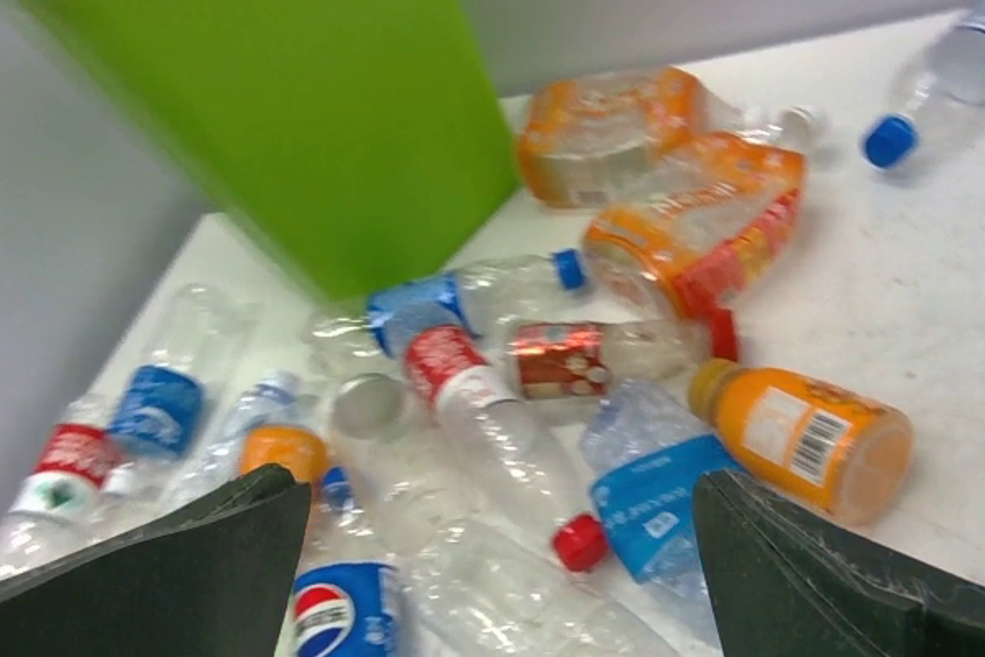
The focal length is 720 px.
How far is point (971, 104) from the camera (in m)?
0.488
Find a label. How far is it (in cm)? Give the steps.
Position in the image: (343, 592)
Edges: (296, 626), (397, 622)
Apparent span = √((397 - 296)² + (626 - 622)²) = 101 px
Real span ≈ 5.9 cm
Distance from the camera = focal length · real span / apparent span = 720 · 5.9 / 101 = 42.1 cm
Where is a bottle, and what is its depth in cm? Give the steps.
Position in the image: (818, 439)
Edges: (693, 380), (900, 483)
Apparent span = √((900 - 693)² + (483 - 380)²) = 231 px
Real span ≈ 12.2 cm
Distance from the camera = focal length · real span / apparent span = 720 · 12.2 / 231 = 38.0 cm
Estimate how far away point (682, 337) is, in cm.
44.5
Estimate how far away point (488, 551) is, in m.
0.445
